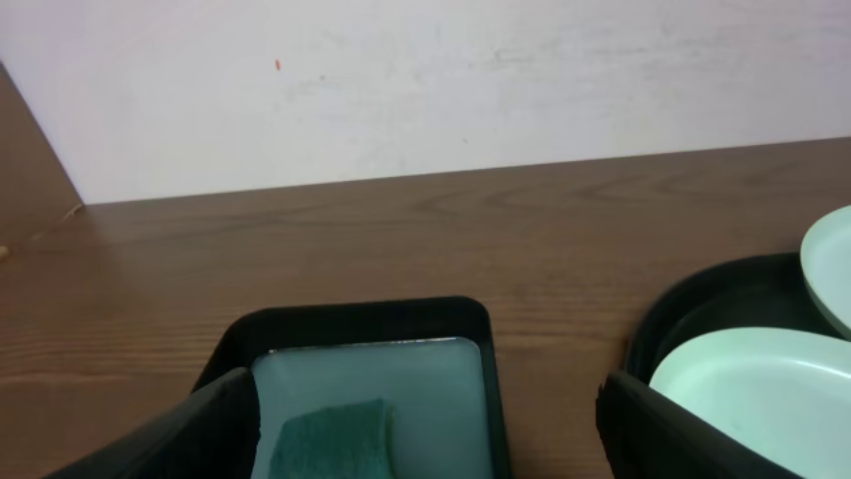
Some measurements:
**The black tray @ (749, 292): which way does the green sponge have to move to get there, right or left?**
right

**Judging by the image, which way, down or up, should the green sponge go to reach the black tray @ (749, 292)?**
up

